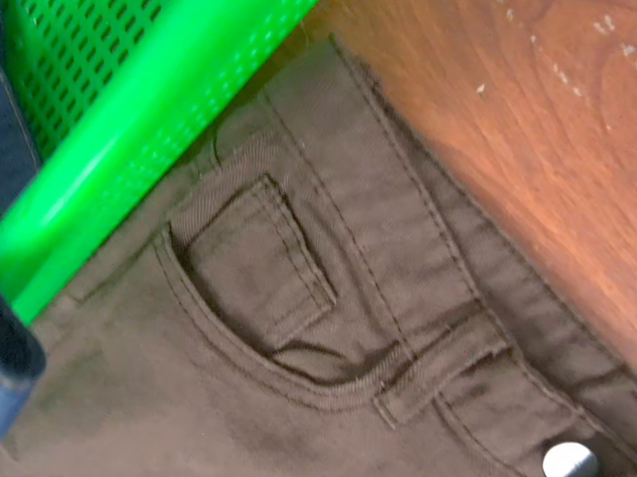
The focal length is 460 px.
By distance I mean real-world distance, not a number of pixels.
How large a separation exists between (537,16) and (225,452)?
207 millimetres

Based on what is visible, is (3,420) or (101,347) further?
(101,347)

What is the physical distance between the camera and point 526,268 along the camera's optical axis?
172 mm

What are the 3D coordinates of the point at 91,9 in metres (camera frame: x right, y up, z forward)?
(-0.099, 0.091, 0.205)

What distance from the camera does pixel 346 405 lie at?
18.9 centimetres

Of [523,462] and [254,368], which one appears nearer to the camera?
[523,462]

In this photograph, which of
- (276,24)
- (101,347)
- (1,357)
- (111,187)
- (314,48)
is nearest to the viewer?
(1,357)

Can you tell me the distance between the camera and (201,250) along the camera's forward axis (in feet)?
0.67

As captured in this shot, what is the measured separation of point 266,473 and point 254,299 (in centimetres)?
7.6

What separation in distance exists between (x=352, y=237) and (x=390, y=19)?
0.08 m

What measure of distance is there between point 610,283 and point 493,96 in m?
0.07

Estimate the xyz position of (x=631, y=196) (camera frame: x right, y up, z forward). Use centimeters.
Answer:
(10.6, 1.2, 16.4)

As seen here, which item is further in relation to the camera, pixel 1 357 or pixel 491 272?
pixel 491 272

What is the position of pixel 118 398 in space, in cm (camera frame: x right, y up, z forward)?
(-10.2, -7.7, 22.3)

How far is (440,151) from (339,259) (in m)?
0.06

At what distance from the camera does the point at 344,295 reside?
0.19 meters

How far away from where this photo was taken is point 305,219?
193 millimetres

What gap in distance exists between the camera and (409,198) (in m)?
0.18

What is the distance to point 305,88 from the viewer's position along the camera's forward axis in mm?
191

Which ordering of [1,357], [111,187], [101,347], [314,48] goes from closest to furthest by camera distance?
[1,357]
[111,187]
[314,48]
[101,347]

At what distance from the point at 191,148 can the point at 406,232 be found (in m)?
0.10

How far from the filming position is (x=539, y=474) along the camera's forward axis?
0.17 m

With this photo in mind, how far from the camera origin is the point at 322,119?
7.48 inches
